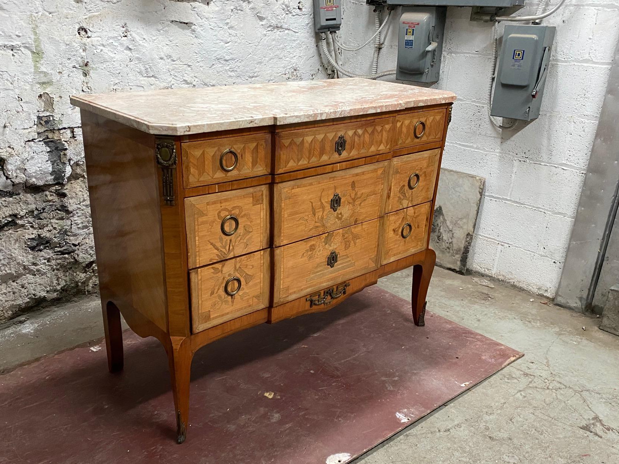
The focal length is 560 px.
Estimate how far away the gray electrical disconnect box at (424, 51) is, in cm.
292.4
